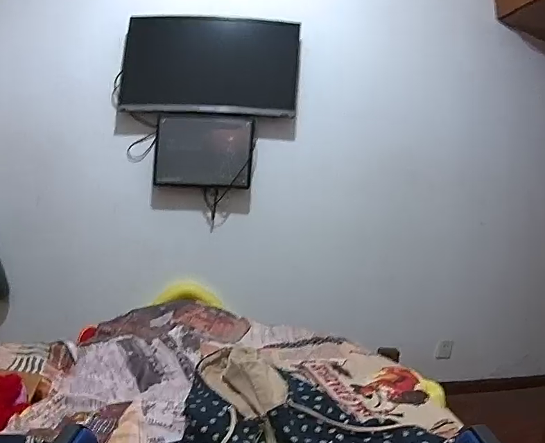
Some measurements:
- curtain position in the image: Not in view.
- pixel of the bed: (x=150, y=374)
